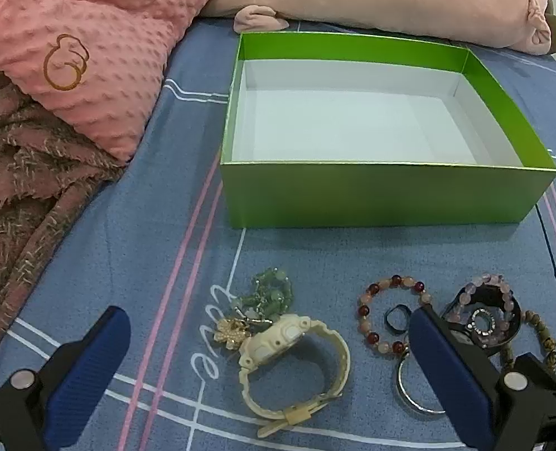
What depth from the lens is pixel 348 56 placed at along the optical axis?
13.48 inches

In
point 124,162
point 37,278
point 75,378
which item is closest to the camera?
point 75,378

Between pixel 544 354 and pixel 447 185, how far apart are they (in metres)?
0.163

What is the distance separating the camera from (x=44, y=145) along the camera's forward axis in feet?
0.808

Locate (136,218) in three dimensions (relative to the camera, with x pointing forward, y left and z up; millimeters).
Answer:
(272, 119, 5)

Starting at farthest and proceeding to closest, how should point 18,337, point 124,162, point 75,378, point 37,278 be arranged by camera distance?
1. point 124,162
2. point 37,278
3. point 18,337
4. point 75,378

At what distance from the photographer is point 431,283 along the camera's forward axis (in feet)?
0.787

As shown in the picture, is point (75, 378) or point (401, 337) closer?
point (75, 378)

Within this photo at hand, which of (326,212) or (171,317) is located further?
(326,212)

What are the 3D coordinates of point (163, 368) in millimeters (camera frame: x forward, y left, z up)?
(204, 75, -95)

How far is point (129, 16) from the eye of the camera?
0.351 meters

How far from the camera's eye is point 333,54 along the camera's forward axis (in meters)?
0.341

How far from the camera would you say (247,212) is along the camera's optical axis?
0.250 metres

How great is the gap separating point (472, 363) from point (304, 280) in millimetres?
172

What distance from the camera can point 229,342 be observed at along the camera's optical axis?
0.207 metres

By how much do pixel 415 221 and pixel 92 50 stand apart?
0.330 metres

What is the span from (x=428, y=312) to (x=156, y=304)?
0.188 metres

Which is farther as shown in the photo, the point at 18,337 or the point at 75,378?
the point at 18,337

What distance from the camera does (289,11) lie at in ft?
1.528

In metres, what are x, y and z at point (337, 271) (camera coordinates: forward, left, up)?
(0.247, -0.044, -0.034)

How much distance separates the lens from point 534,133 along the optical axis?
23.8 cm

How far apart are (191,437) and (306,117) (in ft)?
1.012

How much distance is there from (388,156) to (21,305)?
35.9cm
